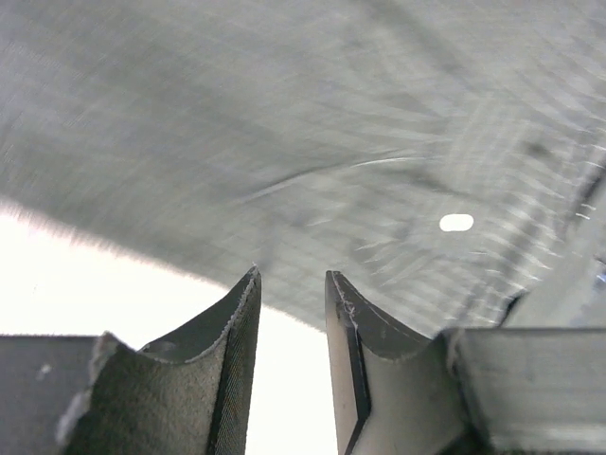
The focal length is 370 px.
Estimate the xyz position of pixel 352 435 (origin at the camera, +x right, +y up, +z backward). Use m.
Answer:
(0.010, -0.042, -0.076)

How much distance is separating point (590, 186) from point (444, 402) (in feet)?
1.063

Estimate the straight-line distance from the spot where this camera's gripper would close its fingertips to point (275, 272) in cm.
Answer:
10.3

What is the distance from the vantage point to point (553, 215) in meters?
0.285

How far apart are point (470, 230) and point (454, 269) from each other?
0.032 meters

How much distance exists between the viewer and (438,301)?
29.2 cm

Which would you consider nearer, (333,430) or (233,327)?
(233,327)

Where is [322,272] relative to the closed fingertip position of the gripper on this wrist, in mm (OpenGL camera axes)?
(16, -12, -111)

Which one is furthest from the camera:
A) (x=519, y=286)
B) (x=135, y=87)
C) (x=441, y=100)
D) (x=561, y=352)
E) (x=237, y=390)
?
(x=519, y=286)

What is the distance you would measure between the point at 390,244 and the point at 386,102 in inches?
3.78

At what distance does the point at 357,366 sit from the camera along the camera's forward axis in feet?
0.229

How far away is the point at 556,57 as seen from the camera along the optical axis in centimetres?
24.1

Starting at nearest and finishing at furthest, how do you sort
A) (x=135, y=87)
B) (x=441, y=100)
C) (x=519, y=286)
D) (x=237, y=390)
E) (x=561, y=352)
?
1. (x=561, y=352)
2. (x=237, y=390)
3. (x=135, y=87)
4. (x=441, y=100)
5. (x=519, y=286)

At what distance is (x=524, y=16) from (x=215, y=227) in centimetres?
23.2

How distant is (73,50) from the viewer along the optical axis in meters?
0.188

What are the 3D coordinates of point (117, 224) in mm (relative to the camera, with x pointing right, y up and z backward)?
(-111, 3, -221)

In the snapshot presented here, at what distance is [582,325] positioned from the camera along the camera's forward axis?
0.329 metres

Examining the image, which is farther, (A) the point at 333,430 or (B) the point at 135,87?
(A) the point at 333,430

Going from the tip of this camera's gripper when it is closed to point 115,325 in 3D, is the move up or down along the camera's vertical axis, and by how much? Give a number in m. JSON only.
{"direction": "down", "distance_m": 0.045}

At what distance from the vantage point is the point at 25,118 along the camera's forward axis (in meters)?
0.194

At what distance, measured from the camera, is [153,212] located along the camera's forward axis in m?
0.221

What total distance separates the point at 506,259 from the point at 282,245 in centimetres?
18.0

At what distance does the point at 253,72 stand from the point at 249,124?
2.8 centimetres

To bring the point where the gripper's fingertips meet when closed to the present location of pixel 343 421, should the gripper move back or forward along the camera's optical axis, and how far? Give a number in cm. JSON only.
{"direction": "back", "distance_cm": 6.4}

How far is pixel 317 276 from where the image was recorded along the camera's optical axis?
260mm

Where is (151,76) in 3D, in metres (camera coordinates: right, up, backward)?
(-0.081, 0.082, -0.197)
